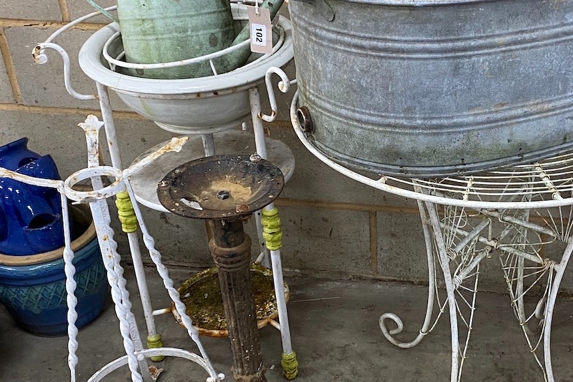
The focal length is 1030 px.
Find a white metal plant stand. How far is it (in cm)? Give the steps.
Location: (198, 119)
Edges: (114, 8), (297, 371)
Span in the image = √((297 − 114)² + (371 − 8)²) = 407 px
Physical span ≈ 80.8 cm
Depth = focal length × physical span / span in the image = 1030 × 80.8 / 407 = 204.5 cm
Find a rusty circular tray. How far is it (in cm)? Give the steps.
Location: (212, 300)
Edges: (171, 307), (289, 294)
Span in the image = √((289 − 171)² + (307 − 294)²) = 119 px
Physical span ≈ 28.8 cm
Depth = focal length × physical span / span in the image = 1030 × 28.8 / 119 = 249.3 cm
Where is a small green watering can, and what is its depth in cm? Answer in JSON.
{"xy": [168, 0], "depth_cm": 195.7}
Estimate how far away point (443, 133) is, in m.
1.684
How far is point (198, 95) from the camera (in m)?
1.975
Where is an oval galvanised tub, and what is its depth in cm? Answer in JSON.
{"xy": [482, 49], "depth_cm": 162.4}
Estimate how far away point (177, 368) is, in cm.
243.3
